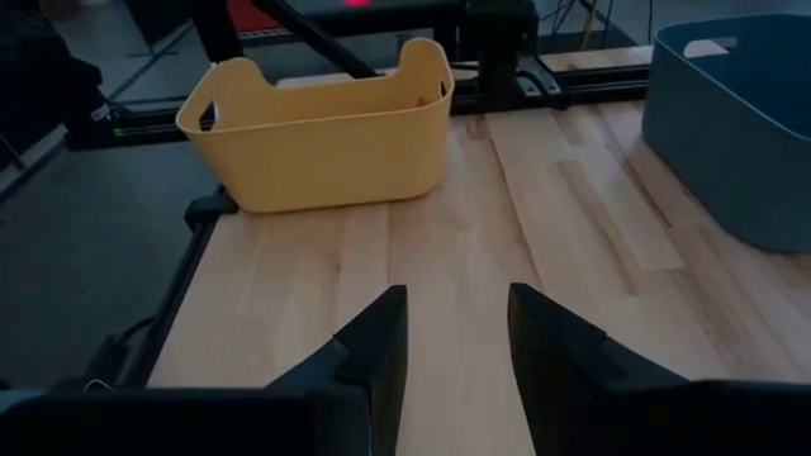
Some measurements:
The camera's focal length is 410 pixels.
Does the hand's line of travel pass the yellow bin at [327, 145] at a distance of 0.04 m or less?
No
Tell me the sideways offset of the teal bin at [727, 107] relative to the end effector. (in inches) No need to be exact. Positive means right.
10
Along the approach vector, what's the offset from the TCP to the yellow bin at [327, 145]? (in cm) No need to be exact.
30
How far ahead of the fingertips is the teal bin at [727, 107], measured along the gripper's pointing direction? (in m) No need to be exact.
0.27
